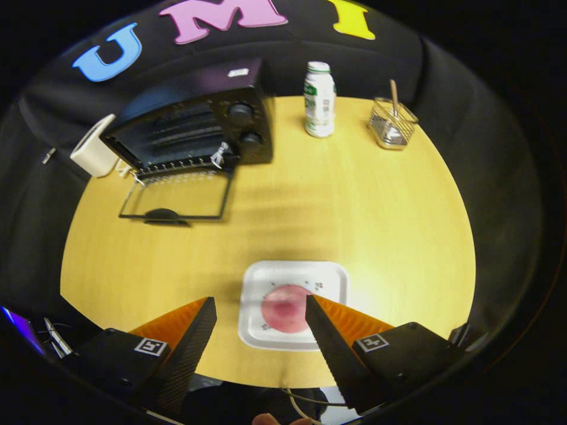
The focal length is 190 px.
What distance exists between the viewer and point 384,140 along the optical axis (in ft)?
1.15

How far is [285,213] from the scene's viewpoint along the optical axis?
0.32 metres

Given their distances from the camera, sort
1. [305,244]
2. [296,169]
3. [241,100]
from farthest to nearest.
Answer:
[296,169], [305,244], [241,100]

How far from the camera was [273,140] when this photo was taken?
0.31m

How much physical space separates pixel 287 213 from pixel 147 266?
0.30 meters

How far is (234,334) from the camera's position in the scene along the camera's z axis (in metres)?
0.24

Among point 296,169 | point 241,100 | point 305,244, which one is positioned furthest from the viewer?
point 296,169

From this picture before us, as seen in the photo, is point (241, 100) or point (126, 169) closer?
point (241, 100)

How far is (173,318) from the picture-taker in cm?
9.2

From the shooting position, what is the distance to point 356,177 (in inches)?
13.37

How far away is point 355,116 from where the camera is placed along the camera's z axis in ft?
1.42

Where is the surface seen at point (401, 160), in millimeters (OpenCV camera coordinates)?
(259, -131, 350)

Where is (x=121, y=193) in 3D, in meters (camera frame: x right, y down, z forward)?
(-0.448, -0.069, 0.399)

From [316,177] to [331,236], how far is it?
12.8cm

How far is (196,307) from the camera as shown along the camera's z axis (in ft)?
0.38

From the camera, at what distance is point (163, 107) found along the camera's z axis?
20.7cm

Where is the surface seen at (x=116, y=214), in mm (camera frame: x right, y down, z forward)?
(-435, 0, 370)

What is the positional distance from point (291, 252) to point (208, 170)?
230 mm

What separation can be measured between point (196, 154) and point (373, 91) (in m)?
0.68

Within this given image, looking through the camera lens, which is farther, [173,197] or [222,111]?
[173,197]

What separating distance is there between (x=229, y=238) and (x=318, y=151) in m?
0.26

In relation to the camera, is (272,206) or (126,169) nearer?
(272,206)

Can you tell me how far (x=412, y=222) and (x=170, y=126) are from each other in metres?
0.58
